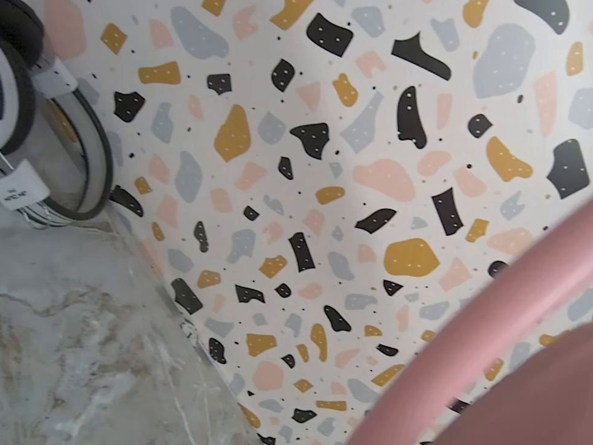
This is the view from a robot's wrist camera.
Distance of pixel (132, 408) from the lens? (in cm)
around 45.9 centimetres
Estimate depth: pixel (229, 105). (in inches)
around 18.8 inches
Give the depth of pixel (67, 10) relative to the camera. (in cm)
around 47.0 centimetres
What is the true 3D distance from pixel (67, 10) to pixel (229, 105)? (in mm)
around 191 millimetres
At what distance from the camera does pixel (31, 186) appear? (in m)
around 0.374 metres
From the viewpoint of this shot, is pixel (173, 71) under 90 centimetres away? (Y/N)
Y
